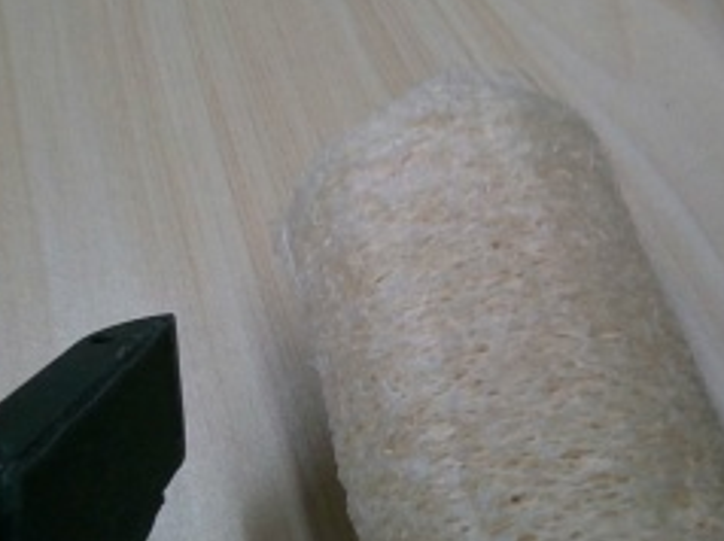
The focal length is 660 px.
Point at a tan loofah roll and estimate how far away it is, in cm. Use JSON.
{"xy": [558, 518], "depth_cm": 6.3}
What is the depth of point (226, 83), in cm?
15.4
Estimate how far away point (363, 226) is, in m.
0.081
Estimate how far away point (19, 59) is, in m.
0.165
